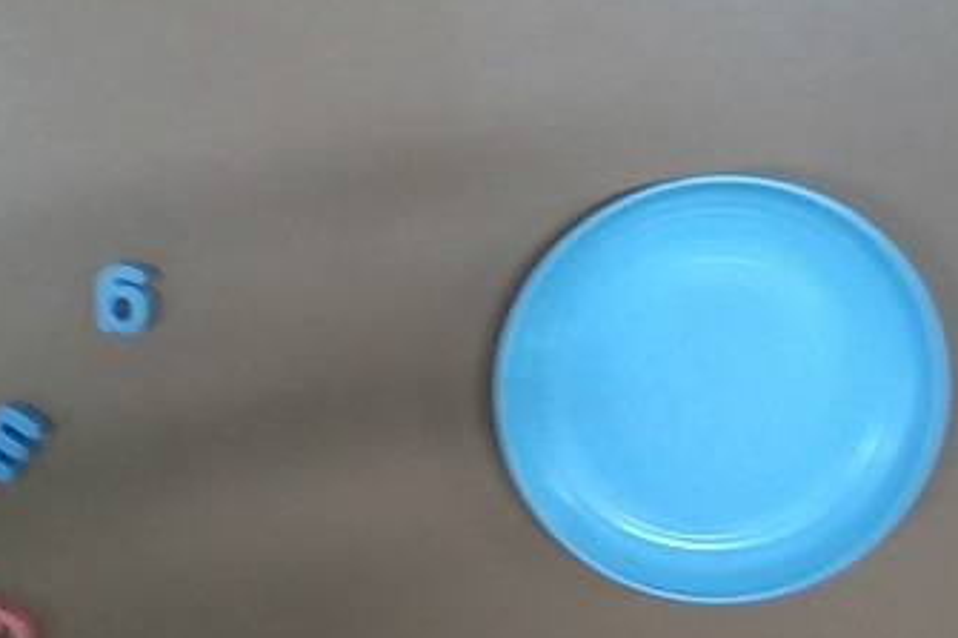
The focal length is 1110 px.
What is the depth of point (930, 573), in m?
0.528
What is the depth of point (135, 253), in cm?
51.2
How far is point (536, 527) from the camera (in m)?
0.532
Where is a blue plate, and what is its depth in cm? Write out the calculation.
Location: (724, 379)
Endpoints: (496, 387), (947, 387)
Size in pixels = 947 - 496 = 451 px
True size ≈ 19.9 cm
Distance = focal length × true size / size in pixels = 1110 × 19.9 / 451 = 49.0 cm
